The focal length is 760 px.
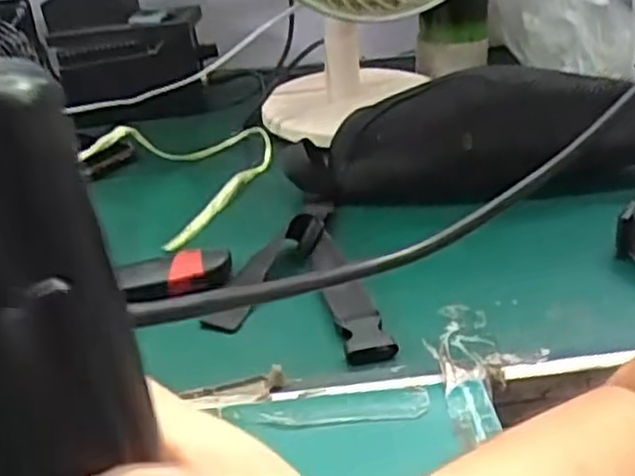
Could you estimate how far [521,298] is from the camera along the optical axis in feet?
1.603

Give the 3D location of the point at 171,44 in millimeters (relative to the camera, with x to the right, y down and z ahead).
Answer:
(-153, -203, 796)

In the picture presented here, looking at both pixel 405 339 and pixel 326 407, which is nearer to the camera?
pixel 326 407

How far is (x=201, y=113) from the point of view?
81.8 cm

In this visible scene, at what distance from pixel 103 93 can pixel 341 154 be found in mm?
300

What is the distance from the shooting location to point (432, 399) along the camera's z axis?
16.01 inches

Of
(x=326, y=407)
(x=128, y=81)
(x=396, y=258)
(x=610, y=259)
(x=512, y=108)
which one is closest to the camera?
(x=396, y=258)

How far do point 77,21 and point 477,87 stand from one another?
0.443 m

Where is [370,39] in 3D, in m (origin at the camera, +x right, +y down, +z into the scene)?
(0.059, -0.222, 0.852)

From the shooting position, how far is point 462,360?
0.432 metres

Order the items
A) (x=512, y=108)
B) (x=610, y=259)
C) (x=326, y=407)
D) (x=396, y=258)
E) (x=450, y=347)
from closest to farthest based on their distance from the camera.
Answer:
(x=396, y=258) < (x=326, y=407) < (x=450, y=347) < (x=610, y=259) < (x=512, y=108)

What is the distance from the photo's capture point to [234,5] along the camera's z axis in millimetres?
854

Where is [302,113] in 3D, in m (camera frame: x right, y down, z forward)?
(-0.015, -0.121, 0.736)

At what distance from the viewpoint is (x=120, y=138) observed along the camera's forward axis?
67.5 centimetres

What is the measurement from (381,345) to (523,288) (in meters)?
0.115

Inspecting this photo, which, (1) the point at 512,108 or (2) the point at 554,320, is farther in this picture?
(1) the point at 512,108

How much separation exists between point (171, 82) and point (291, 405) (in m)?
0.473

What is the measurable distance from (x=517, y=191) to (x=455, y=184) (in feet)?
0.887

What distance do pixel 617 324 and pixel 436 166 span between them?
19.3 cm

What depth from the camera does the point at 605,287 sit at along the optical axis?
501 mm

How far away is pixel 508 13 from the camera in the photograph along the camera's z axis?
89.4cm

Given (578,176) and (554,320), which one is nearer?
(554,320)

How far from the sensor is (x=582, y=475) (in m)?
0.252
